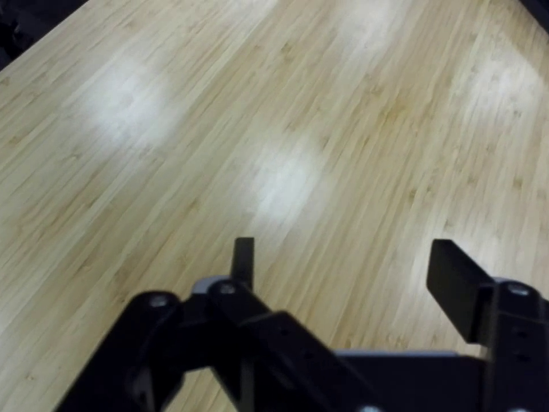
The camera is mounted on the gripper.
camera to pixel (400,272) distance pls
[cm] 33.2 cm
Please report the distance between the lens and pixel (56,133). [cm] 32.7 cm
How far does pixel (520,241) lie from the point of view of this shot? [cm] 36.8 cm
